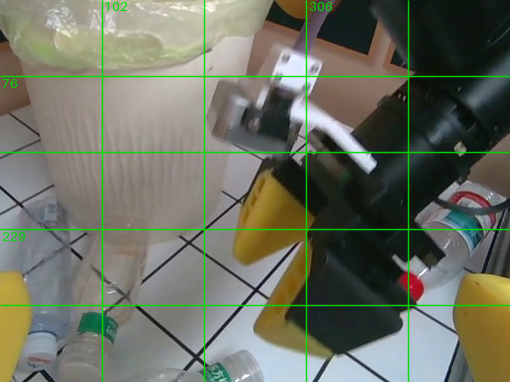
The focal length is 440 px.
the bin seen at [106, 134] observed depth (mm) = 407
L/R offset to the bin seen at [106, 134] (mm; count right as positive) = -124
